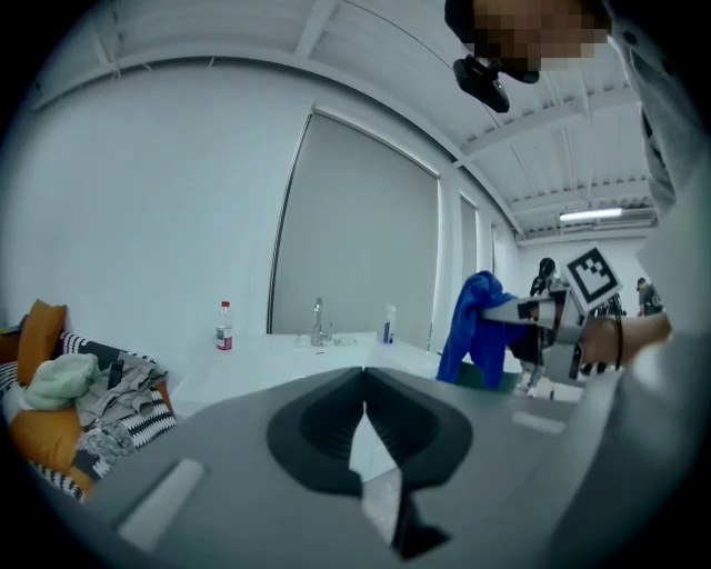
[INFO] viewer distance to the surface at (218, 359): 47.4 centimetres.
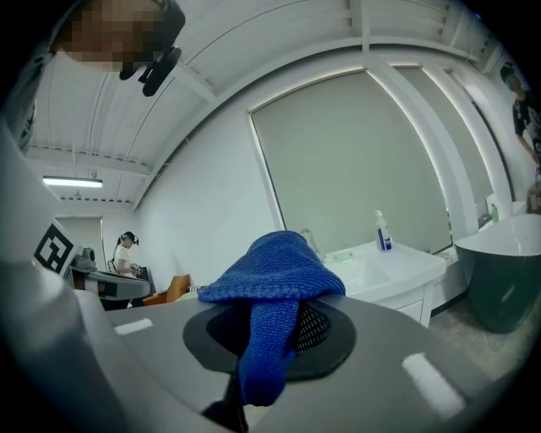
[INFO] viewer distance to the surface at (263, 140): 121.6 centimetres.
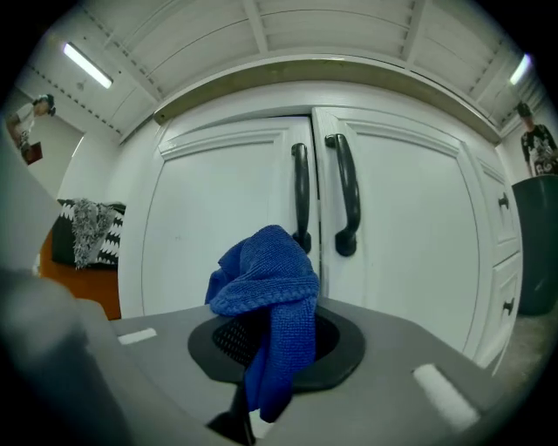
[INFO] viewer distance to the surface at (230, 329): 6.2 centimetres.
